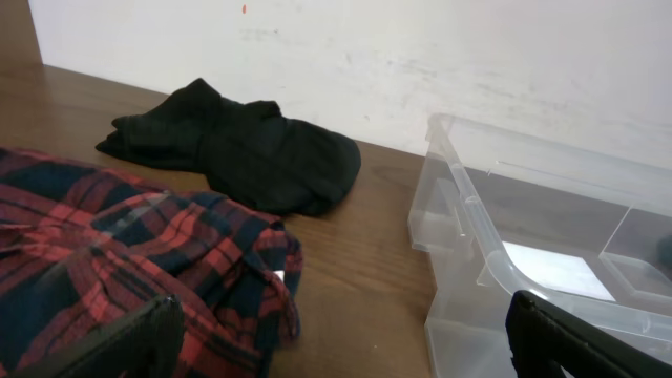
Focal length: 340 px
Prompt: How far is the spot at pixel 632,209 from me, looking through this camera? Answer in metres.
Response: 0.42

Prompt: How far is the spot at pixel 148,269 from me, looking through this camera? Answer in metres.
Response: 0.21

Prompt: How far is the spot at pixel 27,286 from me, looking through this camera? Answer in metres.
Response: 0.21

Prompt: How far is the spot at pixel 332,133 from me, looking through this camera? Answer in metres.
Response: 0.49

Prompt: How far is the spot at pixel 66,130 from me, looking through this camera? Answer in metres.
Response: 0.44

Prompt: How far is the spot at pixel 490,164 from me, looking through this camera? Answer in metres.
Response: 0.40

